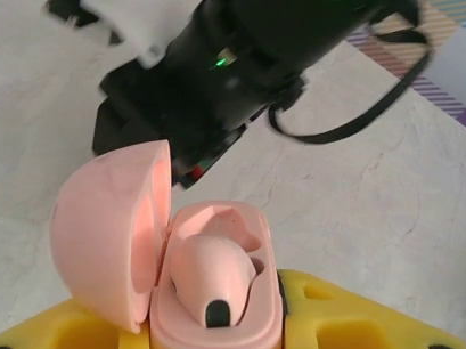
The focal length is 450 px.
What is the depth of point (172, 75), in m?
0.22
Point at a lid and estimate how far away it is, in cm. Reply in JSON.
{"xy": [112, 210], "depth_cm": 6.4}
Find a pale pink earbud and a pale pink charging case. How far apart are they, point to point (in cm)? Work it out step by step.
Pale pink earbud: at (213, 273), depth ≈ 6.3 cm
Pale pink charging case: at (114, 238), depth ≈ 6.0 cm
Offset across the image ≈ 1.4 cm
Depth offset = 6.3 - 6.0 = 0.3 cm
Total distance = sqrt(offset across the image^2 + depth offset^2) = sqrt(1.4^2 + 0.3^2) = 1.4 cm
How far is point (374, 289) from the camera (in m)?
0.37
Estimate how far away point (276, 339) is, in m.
0.06
